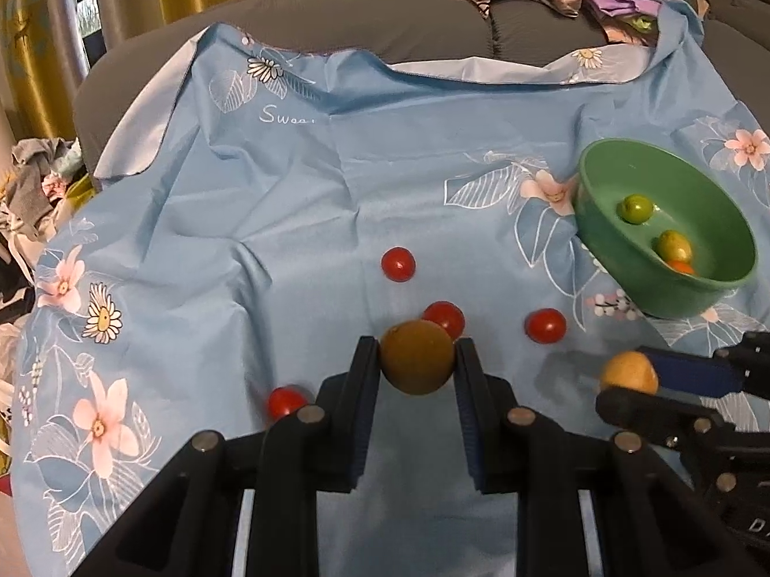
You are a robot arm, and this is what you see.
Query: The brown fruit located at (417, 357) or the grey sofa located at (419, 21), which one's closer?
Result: brown fruit
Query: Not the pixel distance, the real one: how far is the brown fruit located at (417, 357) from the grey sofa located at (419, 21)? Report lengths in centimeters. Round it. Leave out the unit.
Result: 58
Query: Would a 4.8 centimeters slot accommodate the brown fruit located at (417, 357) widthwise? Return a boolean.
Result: true
